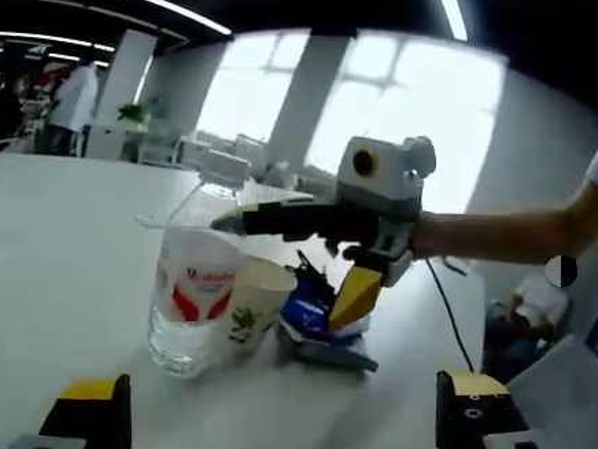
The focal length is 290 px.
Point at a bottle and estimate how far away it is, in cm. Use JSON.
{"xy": [199, 258], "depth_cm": 17.9}
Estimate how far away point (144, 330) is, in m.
0.26
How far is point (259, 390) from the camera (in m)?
0.24
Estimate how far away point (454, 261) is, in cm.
146.5
